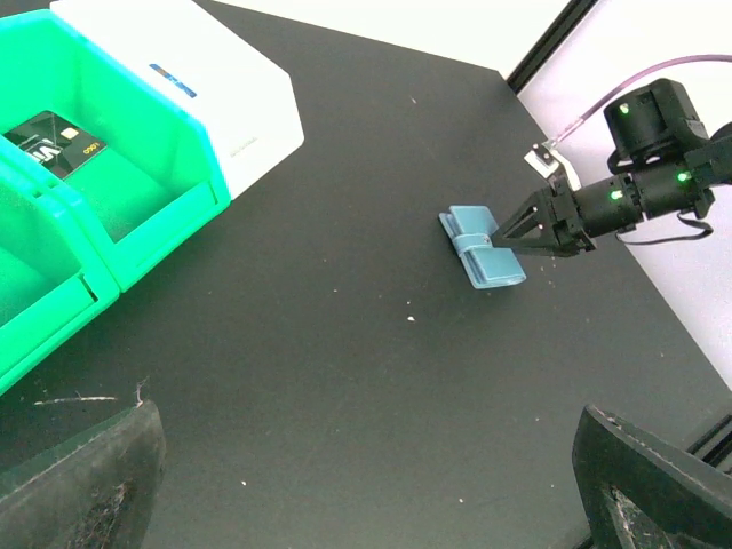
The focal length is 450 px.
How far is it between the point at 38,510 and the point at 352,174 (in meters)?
0.472

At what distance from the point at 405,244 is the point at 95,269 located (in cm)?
30.0

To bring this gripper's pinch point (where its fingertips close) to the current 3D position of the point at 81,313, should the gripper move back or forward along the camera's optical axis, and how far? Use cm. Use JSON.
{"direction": "forward", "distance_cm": 16.8}

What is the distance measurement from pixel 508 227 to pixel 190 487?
0.405 m

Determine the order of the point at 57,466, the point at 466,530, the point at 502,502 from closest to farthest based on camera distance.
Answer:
the point at 57,466
the point at 466,530
the point at 502,502

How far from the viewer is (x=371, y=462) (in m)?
0.337

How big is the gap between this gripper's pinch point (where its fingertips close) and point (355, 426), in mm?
264

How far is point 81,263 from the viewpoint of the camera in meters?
0.260

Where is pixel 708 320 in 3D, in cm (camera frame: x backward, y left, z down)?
(-70.9, -54.5, 6.8)

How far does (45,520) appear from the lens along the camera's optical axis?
6.2cm

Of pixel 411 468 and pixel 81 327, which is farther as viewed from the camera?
pixel 411 468

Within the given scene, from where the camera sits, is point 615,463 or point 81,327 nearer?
point 615,463

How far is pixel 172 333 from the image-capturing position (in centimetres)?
31.9

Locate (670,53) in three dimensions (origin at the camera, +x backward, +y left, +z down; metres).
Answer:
(-0.714, -0.488, -0.362)

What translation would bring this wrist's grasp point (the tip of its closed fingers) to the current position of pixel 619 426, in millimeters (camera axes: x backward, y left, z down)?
(13, -46, -6)

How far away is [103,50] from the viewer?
0.322 metres

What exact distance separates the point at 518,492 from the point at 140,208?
39.5 centimetres

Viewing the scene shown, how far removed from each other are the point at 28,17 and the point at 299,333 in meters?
0.294

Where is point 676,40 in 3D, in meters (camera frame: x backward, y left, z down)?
(-0.705, -0.491, -0.377)

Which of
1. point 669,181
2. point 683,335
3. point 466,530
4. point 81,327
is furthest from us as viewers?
point 683,335

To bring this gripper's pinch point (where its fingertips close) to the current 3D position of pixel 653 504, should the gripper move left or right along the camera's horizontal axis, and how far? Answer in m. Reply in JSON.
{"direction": "right", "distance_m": 0.045}

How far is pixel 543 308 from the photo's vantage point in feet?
1.774

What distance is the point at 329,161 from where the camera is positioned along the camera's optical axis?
49.9 cm

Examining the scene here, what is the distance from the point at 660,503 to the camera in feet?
0.224

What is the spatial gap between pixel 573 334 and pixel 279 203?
378 millimetres

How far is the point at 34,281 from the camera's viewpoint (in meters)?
0.291

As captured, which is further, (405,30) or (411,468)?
(405,30)
